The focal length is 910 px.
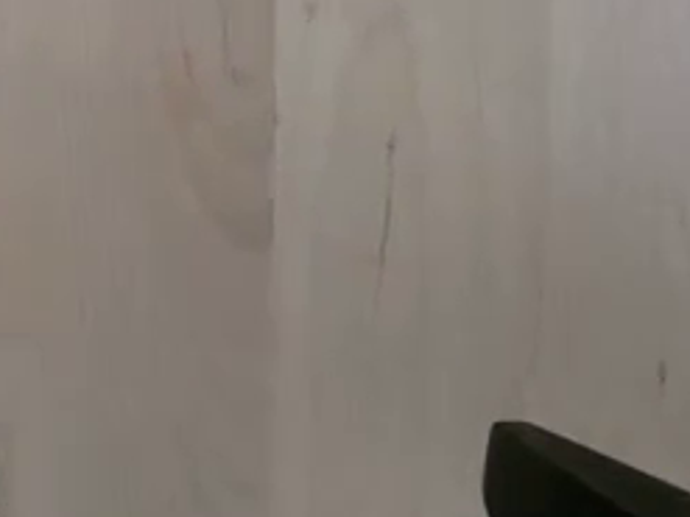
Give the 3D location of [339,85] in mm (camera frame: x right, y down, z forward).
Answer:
(-2, -31, 170)

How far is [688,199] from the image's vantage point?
15.8 centimetres

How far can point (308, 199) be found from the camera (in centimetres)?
17.2

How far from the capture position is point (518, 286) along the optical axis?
164 mm

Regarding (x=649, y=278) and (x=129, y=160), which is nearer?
(x=649, y=278)

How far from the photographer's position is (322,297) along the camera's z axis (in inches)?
6.76

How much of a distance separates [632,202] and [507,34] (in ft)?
0.11

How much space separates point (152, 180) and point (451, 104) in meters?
0.06

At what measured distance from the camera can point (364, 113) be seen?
0.555ft

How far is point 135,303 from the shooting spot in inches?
7.09

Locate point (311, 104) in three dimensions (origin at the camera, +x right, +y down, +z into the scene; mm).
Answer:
(-7, -28, 171)

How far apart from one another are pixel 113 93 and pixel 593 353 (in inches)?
4.02

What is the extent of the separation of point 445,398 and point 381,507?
2.4 centimetres

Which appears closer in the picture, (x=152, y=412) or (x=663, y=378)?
(x=663, y=378)

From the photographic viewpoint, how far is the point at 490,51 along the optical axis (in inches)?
6.47

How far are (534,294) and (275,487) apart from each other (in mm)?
60

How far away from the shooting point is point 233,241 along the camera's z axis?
0.17 meters

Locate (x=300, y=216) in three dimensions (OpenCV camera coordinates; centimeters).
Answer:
(-0.9, -0.8, 17.2)

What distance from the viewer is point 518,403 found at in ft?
0.54

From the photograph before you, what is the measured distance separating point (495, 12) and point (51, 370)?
0.362 ft
